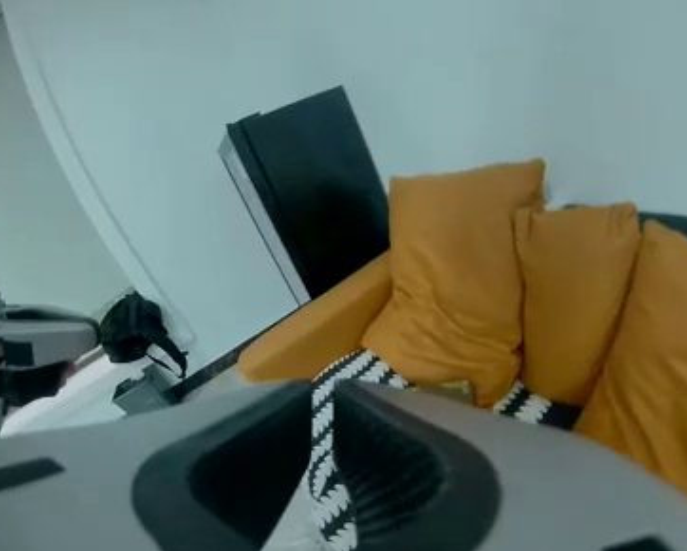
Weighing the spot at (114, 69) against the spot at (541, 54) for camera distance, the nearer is the spot at (541, 54).
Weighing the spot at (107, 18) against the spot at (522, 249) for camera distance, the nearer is the spot at (522, 249).
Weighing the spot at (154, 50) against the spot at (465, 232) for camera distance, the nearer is the spot at (465, 232).
